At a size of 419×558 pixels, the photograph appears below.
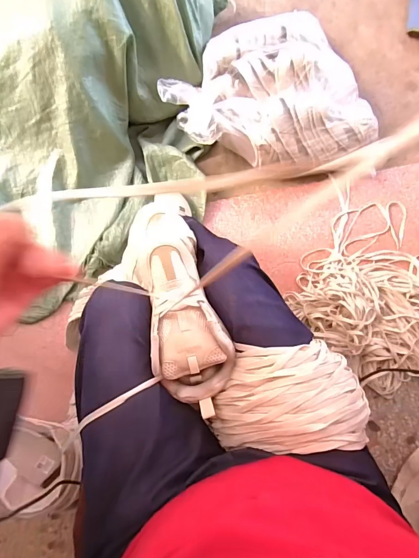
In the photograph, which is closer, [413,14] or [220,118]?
[220,118]

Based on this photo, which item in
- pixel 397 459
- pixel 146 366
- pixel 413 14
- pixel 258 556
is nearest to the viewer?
pixel 258 556

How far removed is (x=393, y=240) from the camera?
3.028 ft

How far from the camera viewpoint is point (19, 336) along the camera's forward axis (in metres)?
0.865

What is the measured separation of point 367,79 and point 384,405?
36.88 inches

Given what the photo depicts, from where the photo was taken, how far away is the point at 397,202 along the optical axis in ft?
3.078

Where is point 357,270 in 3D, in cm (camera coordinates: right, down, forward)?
(36.6, -2.2, 87.4)

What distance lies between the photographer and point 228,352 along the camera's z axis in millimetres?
430

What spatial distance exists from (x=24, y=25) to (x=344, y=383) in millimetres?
909

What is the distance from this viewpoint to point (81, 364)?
1.487 feet

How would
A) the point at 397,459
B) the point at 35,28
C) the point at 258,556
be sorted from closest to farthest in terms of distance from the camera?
the point at 258,556 → the point at 35,28 → the point at 397,459

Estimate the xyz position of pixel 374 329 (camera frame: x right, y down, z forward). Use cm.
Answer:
(38.3, 11.9, 82.0)

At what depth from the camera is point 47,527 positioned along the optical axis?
0.798 meters

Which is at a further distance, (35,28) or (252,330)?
(35,28)

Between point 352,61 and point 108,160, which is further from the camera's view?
point 352,61

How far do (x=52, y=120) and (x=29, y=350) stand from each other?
0.555m

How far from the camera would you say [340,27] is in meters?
1.069

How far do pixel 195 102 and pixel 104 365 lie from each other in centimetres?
67.4

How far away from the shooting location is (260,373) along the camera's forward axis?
416 millimetres

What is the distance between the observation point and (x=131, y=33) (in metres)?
0.773

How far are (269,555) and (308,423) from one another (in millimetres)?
167

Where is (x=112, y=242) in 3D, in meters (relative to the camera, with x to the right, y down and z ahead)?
(-0.236, -0.088, 0.854)

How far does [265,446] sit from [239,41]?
884 millimetres
